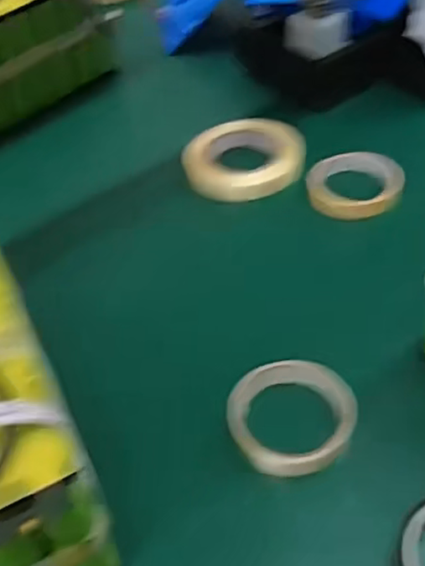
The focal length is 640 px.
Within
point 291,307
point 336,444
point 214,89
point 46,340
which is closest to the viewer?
point 336,444

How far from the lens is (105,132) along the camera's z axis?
769 mm

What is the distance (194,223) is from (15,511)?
1.294 ft

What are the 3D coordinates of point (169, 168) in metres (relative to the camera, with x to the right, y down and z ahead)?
(-0.049, -0.131, 0.732)

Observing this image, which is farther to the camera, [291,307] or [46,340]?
[291,307]

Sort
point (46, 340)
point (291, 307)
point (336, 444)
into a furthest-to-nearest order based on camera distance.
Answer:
point (291, 307) > point (46, 340) > point (336, 444)

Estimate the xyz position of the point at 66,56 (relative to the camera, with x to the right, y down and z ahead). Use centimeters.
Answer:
(-18.4, -28.7, 80.4)

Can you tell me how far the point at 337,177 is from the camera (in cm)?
67.1

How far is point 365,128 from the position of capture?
794 mm

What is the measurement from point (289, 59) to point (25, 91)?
1.091 ft

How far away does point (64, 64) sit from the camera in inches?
31.86

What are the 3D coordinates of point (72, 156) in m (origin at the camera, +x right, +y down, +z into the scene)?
(-0.158, -0.143, 0.720)

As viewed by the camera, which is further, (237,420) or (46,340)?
(46,340)

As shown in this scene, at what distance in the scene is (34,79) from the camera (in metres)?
0.798

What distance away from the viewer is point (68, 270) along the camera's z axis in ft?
1.931

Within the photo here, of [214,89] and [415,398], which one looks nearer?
[415,398]

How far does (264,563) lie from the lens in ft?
1.445

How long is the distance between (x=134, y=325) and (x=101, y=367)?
2.10 inches

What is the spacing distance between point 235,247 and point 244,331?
0.094 meters

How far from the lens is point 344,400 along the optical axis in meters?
0.479

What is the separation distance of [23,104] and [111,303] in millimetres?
362

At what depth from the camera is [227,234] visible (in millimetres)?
657
